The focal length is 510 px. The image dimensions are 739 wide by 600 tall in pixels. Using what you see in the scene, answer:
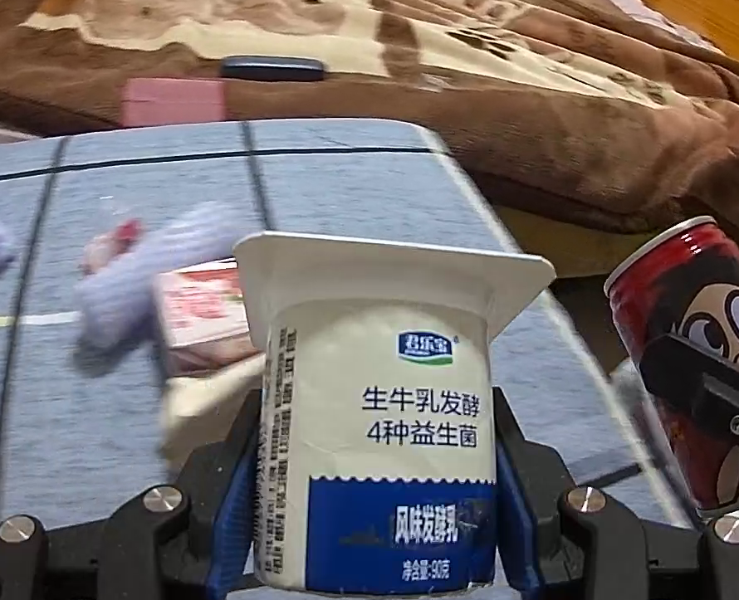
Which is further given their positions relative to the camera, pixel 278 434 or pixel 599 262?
pixel 599 262

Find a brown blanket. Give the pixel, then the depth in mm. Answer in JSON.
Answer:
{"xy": [421, 47], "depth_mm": 786}

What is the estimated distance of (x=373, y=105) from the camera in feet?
1.922

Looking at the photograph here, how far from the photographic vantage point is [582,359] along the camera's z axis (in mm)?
279

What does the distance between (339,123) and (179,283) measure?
25.8 centimetres

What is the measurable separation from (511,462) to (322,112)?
541 mm

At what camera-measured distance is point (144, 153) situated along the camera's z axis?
1.174 feet

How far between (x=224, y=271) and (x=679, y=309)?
0.199 metres

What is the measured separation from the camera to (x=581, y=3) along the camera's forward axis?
132.5 centimetres

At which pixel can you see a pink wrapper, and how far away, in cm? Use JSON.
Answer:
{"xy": [205, 304], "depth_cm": 22.7}

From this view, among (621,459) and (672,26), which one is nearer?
(621,459)

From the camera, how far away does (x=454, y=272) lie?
8.9 cm

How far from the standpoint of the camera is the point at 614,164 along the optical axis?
664mm

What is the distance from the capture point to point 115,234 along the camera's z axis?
261mm

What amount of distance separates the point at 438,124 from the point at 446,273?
1.771ft

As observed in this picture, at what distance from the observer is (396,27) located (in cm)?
81.2

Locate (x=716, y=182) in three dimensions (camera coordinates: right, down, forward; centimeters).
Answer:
(59.6, -19.3, 71.5)

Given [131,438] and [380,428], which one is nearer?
[380,428]

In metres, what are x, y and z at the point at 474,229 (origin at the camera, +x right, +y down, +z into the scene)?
(0.074, -0.049, 0.351)
